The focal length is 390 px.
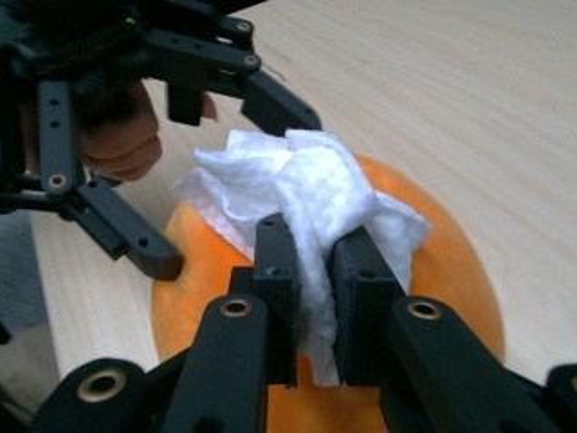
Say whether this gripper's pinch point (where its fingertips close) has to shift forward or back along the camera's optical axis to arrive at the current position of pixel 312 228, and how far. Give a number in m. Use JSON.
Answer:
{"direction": "back", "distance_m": 0.021}

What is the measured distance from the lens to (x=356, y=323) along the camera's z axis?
0.07m

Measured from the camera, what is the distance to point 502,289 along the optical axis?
0.23 metres

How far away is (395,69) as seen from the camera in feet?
1.28

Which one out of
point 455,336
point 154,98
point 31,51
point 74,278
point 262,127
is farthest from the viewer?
point 154,98

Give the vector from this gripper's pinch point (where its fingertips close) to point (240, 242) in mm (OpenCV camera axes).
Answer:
(-17, 1, 3)

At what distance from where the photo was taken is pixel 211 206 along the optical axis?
12.1 cm

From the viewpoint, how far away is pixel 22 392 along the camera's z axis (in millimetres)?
287

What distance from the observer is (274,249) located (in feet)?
0.27

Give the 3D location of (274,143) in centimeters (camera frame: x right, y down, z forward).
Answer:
(-0.5, -2.3, 12.5)

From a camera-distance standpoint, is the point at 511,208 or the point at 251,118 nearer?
the point at 251,118

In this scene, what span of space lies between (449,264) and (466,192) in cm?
17.4

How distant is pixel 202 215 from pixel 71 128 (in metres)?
0.06

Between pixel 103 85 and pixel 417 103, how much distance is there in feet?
0.89

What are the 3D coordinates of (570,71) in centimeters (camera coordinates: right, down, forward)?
(24.9, -12.9, 35.8)

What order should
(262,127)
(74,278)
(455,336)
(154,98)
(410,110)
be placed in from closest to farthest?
(455,336) < (262,127) < (74,278) < (410,110) < (154,98)

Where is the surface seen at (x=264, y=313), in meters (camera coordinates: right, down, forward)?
(-0.004, 0.016, 0.066)

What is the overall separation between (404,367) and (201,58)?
0.15 metres

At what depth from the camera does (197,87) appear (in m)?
0.17

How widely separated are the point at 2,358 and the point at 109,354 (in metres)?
0.16

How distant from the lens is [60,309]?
24.2 centimetres

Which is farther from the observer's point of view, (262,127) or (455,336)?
(262,127)

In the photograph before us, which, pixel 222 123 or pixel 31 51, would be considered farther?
pixel 222 123

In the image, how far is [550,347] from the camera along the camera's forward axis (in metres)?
0.20

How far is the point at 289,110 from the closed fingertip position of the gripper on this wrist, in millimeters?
72

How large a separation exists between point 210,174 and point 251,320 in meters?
0.06

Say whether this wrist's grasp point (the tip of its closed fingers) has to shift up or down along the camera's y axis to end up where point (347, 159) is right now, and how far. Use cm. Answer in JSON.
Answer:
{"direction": "up", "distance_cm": 2.1}
